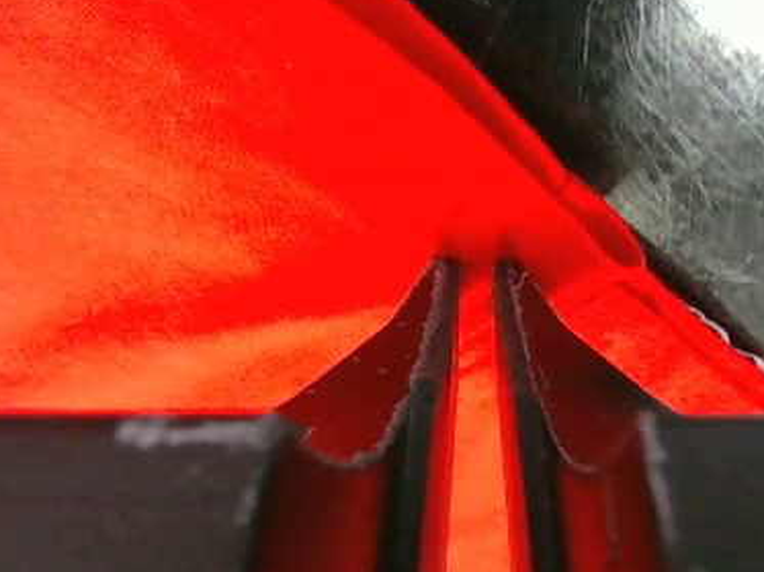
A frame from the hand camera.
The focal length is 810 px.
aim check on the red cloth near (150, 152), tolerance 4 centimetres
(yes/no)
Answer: no
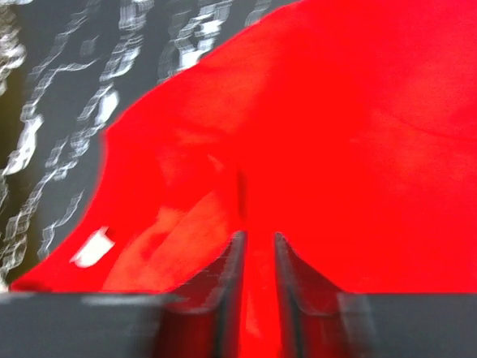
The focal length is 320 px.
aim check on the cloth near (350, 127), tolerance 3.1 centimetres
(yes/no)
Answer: no
